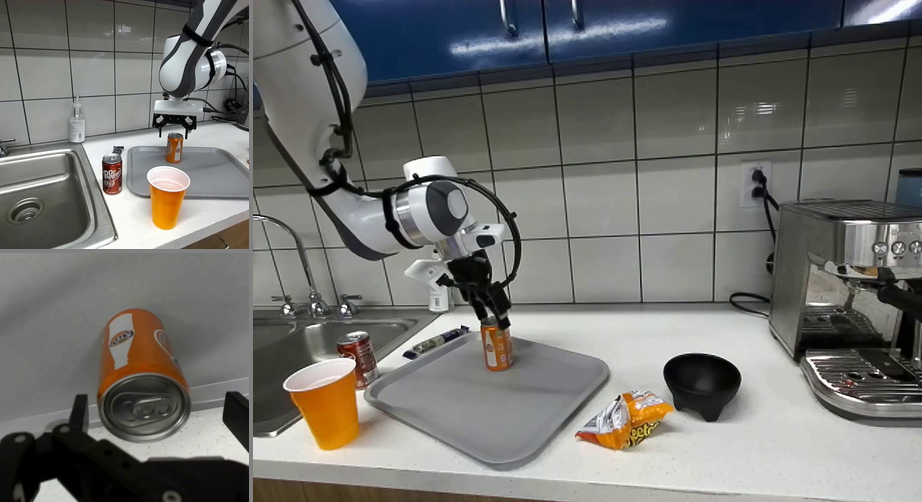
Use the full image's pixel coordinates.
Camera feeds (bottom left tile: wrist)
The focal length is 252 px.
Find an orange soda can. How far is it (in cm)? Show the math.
Position in the image: (143, 350)
Edge pixels: (99, 382), (180, 368)
Size in the image = √((180 − 99)² + (382 − 368)²) = 82 px
Physical size ≈ 4.8 cm
Depth = focal length × physical size ÷ size in the image = 252 × 4.8 ÷ 82 = 14.8 cm
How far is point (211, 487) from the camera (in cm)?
8.0
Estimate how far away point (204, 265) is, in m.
0.200
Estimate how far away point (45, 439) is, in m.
0.116
